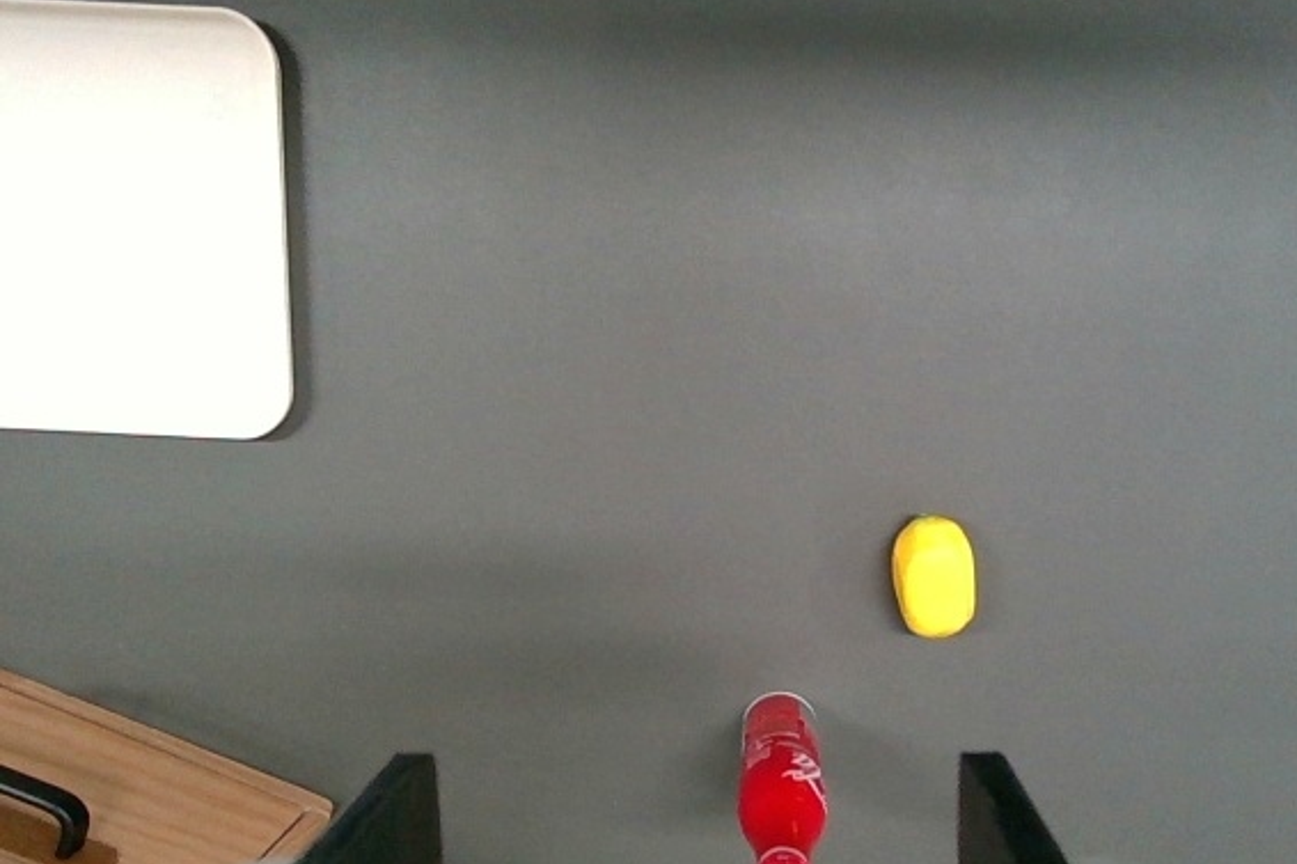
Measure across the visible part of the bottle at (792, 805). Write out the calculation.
True size ≈ 5.0 cm
Endpoints: (739, 805), (826, 805)
Apparent size = 826 - 739 = 87 px
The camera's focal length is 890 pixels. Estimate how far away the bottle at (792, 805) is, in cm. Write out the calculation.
Distance = focal length × true size / apparent size = 890 × 5.0 / 87 = 51.1 cm
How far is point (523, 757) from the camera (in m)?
0.63
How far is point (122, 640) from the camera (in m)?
0.61
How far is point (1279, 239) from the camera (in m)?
0.56
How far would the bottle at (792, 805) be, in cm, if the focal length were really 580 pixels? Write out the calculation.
Distance = focal length × true size / apparent size = 580 × 5.0 / 87 = 33.3 cm
